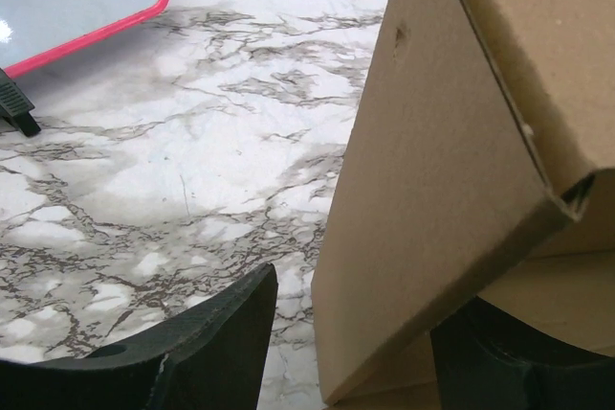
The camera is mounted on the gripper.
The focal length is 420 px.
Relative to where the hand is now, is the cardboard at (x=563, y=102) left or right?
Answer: right
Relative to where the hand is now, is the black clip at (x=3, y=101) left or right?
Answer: left
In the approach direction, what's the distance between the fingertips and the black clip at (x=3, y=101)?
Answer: about 4.4 inches
